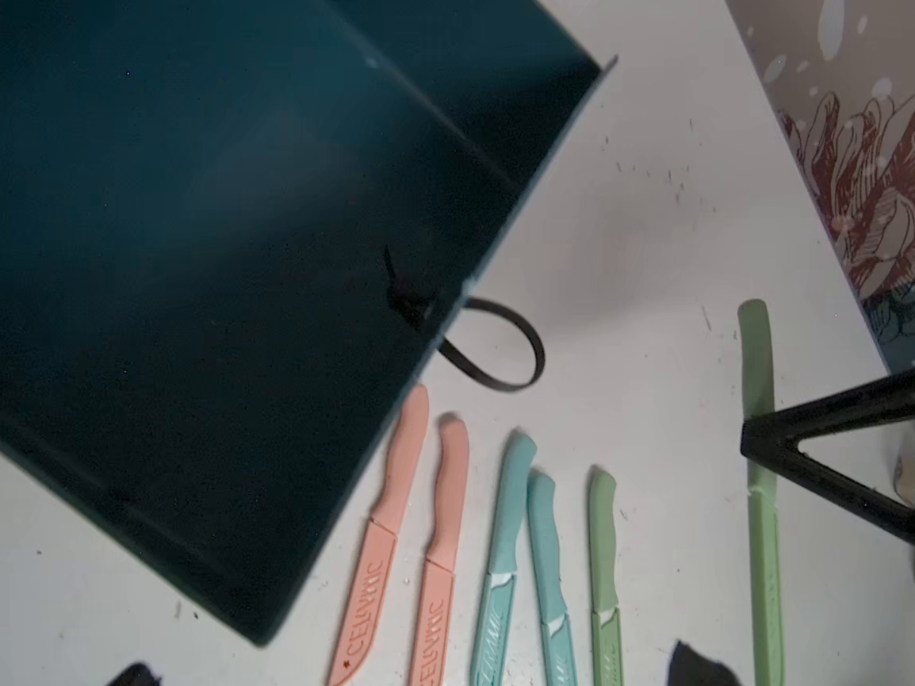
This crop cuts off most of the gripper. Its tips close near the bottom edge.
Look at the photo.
<question>Is the outer green knife at 602,484 leftwards compared to the claw?</question>
<answer>No.</answer>
<question>In the approach direction, what's the distance between the fingertips and the outer green knife at 602,484 in cm? Answer in a sentence.</question>
<answer>The outer green knife at 602,484 is 25.0 centimeters ahead.</answer>
